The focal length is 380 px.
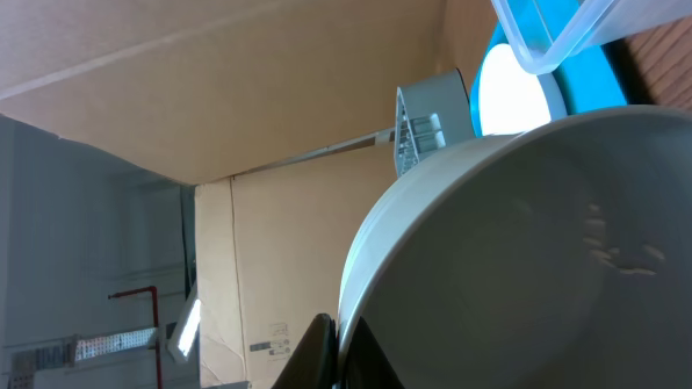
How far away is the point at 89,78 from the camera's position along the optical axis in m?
0.597

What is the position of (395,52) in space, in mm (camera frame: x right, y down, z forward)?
(94, -271, 725)

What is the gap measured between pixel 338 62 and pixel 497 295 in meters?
0.641

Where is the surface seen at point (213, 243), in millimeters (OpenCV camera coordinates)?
(-423, 155, 1187)

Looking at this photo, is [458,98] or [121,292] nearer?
[458,98]

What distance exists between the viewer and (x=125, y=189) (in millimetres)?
3320

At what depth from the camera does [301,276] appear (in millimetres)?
1168

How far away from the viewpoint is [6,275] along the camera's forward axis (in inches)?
95.93

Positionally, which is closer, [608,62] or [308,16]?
[608,62]

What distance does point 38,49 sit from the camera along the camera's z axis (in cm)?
52.0

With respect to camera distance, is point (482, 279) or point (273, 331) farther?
point (273, 331)

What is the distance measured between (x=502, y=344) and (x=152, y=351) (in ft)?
11.375

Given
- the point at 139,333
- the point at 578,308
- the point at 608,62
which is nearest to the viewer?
the point at 578,308

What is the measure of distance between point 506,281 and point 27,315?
3.326m

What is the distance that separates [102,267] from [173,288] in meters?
0.586

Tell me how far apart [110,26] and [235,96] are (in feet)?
0.824

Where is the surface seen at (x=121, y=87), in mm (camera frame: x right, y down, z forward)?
(-386, -183, 635)

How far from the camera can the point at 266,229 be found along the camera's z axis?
1.188 metres

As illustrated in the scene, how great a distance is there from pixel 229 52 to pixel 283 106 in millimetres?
200

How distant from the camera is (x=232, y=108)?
2.529 feet

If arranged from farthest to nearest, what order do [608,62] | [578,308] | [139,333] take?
[139,333] > [608,62] > [578,308]

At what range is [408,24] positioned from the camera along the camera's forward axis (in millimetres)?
660

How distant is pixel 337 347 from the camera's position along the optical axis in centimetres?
7.7
